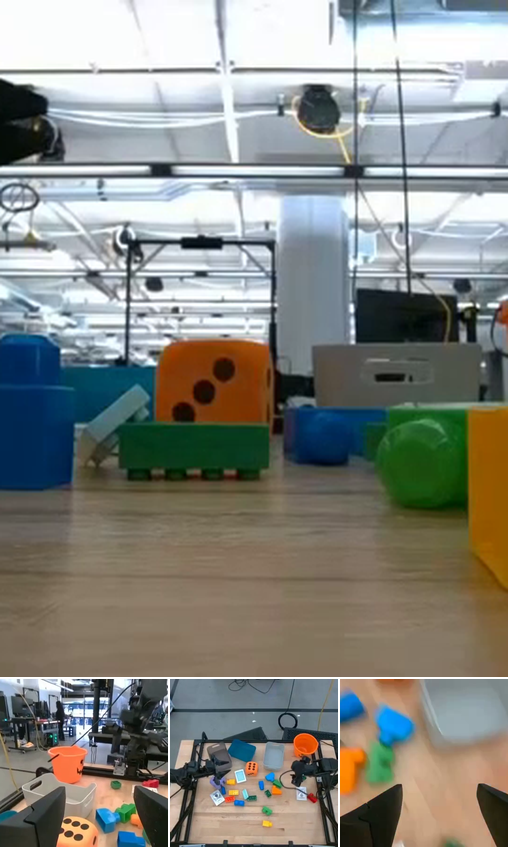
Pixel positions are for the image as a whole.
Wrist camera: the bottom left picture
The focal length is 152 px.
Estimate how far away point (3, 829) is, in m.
0.041
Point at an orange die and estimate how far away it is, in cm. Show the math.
Location: (77, 832)
Edge pixels: (63, 831), (98, 831)
Size in the image = 98 − 63 = 35 px
True size ≈ 6.9 cm
Depth = focal length × true size / size in the image = 152 × 6.9 / 35 = 30.0 cm
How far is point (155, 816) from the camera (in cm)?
8.0
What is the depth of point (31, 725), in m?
4.355
